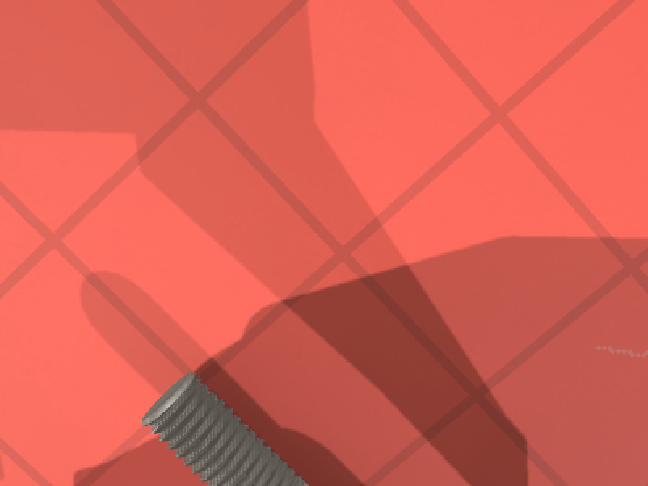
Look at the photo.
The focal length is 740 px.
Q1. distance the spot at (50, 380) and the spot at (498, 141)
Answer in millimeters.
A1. 75 mm

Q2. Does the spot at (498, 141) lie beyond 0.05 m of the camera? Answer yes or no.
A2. yes

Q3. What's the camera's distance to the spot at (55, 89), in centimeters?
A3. 10.6 cm

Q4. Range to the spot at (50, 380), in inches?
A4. 4.5 in

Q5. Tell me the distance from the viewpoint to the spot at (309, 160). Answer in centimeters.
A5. 10.5 cm

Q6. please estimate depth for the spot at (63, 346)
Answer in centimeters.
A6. 11.4 cm

